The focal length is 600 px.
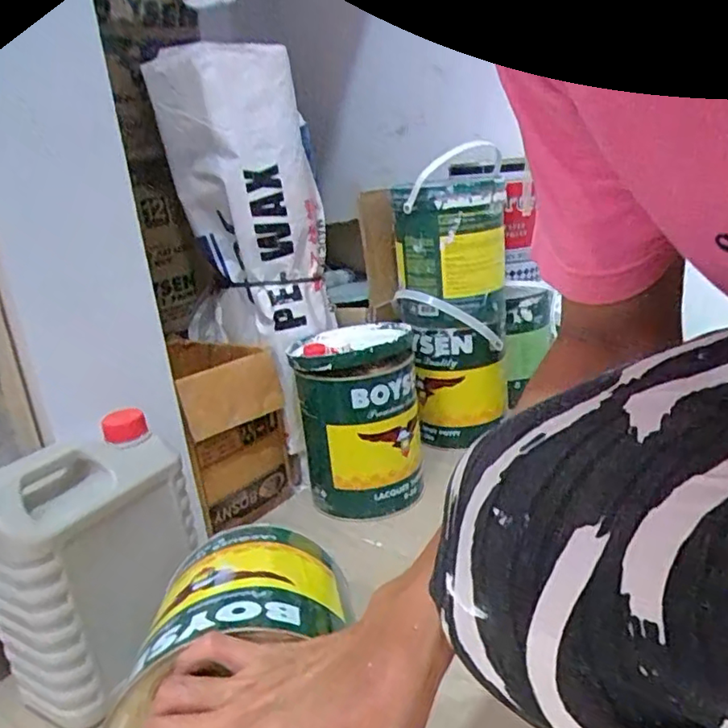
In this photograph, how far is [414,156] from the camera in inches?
50.07

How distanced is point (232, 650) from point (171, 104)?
2.499ft

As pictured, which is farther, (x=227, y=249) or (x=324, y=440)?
(x=227, y=249)

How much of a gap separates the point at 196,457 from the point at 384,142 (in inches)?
31.82

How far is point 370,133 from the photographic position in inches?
49.32

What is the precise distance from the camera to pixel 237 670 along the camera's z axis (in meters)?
0.314

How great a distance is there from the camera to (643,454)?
0.200 metres

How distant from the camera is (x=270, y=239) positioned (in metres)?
0.874

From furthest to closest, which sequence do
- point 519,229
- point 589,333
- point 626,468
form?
point 519,229 → point 589,333 → point 626,468

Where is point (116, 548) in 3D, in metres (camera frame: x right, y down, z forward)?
(-0.217, 0.162, 0.525)

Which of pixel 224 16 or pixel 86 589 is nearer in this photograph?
pixel 86 589

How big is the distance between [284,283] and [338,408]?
229mm

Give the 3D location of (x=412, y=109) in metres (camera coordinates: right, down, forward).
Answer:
(0.101, -0.528, 1.244)

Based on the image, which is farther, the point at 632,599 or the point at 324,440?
the point at 324,440

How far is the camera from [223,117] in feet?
2.705

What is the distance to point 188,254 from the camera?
1068mm

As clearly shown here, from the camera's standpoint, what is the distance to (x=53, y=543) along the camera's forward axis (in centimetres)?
48.1

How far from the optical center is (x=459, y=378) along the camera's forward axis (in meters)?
0.955

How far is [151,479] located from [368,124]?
3.080ft

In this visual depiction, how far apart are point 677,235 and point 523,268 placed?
2.529 feet

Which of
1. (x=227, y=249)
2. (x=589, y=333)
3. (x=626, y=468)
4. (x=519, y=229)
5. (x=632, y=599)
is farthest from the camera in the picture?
(x=519, y=229)

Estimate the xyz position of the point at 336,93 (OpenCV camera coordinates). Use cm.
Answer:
(-5.6, -54.6, 120.6)
